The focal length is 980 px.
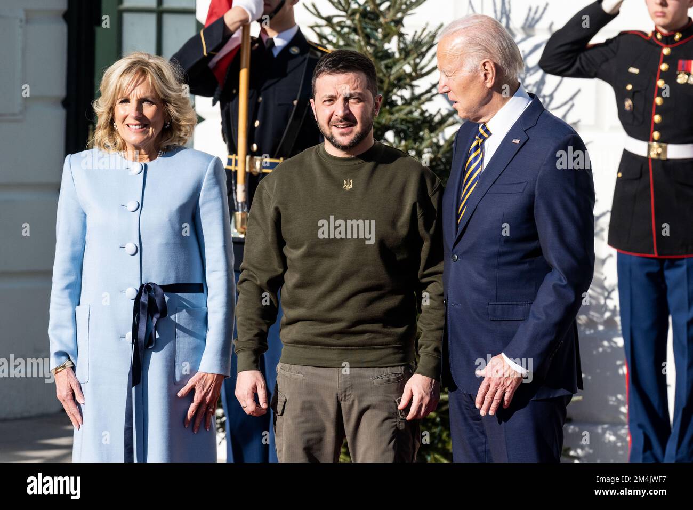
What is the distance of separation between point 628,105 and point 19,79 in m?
3.88

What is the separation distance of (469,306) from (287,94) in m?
1.68

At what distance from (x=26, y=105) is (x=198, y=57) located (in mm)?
2474

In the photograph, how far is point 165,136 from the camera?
11.0ft

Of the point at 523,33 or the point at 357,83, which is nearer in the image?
the point at 357,83

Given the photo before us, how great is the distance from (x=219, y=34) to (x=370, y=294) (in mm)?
1744

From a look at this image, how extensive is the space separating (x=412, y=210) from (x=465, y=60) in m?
0.51

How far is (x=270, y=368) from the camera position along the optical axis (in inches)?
168

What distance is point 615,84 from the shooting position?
4.73 meters

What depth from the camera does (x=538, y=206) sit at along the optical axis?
9.78 feet

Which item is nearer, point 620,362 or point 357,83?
point 357,83

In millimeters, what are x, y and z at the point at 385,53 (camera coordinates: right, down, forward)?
(197, -1012, 4910)

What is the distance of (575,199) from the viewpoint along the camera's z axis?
296 centimetres

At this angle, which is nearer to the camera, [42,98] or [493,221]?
[493,221]

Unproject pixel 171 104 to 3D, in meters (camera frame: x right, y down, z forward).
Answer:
(-0.58, -0.50, 3.26)

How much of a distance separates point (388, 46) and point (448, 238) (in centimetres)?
235

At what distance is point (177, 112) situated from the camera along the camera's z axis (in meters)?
3.28

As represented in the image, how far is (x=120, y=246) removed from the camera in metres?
3.21

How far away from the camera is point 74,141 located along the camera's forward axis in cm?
649

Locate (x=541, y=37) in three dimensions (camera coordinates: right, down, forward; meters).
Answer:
(1.13, -1.26, 5.64)

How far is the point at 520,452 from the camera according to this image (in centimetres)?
307
